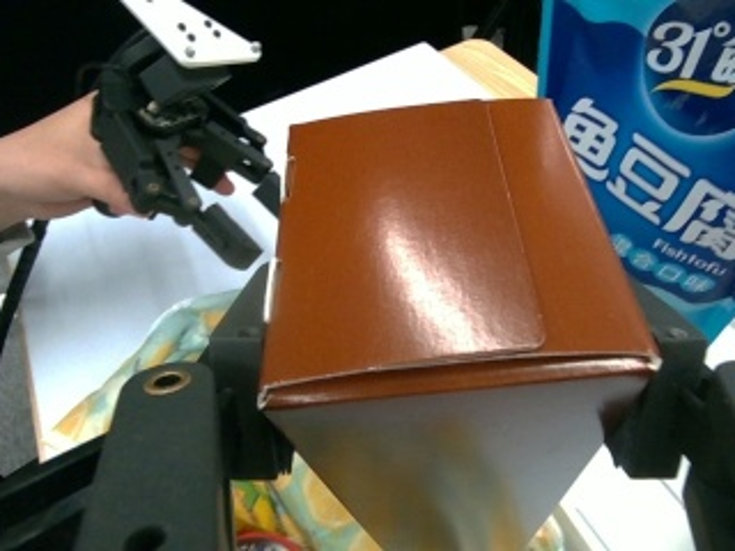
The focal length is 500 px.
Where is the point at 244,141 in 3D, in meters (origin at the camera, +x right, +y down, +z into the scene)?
(-0.084, -0.093, 0.352)

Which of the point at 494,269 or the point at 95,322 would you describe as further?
the point at 95,322

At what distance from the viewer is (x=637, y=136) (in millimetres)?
252

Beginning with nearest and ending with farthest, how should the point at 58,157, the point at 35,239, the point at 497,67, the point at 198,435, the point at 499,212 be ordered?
the point at 198,435 → the point at 499,212 → the point at 58,157 → the point at 35,239 → the point at 497,67

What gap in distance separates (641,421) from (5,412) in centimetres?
142.1

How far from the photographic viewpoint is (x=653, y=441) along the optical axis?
0.255ft

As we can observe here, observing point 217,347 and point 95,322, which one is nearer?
point 217,347

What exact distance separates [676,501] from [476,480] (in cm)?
27.3

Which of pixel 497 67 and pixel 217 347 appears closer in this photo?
pixel 217 347

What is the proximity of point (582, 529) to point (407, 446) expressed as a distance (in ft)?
0.777

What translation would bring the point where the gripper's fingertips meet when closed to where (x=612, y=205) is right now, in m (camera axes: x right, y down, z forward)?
(0.122, -0.047, 0.164)

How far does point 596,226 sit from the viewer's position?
80 mm

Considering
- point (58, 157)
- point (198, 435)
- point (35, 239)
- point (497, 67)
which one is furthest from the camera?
point (497, 67)

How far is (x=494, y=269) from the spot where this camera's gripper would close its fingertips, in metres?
0.036

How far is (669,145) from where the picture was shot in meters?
0.237

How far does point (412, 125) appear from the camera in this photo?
0.325 ft

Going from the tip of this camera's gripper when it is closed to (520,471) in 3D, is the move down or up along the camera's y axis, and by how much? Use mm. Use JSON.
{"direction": "down", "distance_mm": 31}

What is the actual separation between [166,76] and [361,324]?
27.2 cm

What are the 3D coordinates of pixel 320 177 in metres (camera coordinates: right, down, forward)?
(-0.008, -0.018, 0.092)

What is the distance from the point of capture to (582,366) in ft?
0.220

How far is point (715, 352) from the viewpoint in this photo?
338mm

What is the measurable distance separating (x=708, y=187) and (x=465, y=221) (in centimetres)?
20.8

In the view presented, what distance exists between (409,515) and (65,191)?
0.314 m

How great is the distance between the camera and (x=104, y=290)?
45.6cm

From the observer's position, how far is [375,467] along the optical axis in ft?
0.290

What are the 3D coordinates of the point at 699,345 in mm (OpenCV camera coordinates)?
(50, 11, 72)

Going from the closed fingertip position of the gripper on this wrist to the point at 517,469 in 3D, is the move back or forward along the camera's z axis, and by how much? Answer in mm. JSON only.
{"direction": "back", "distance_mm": 20}
